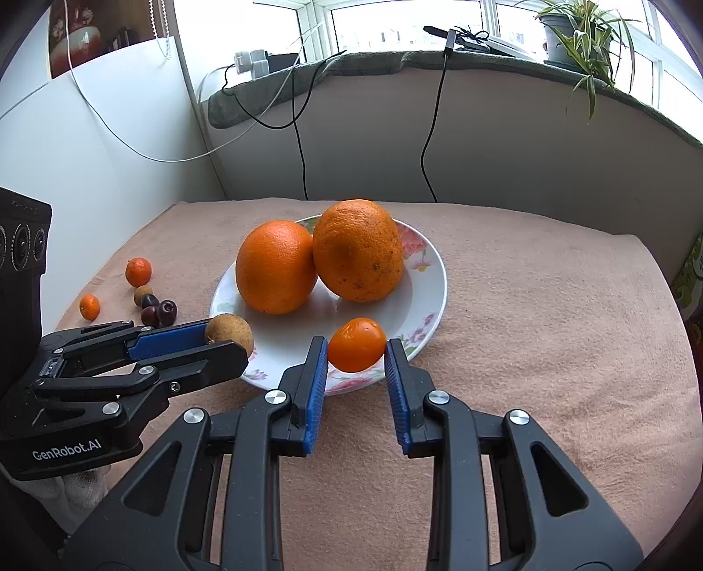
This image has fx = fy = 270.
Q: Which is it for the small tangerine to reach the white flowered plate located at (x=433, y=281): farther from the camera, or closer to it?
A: Farther
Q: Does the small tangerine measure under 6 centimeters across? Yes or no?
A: Yes
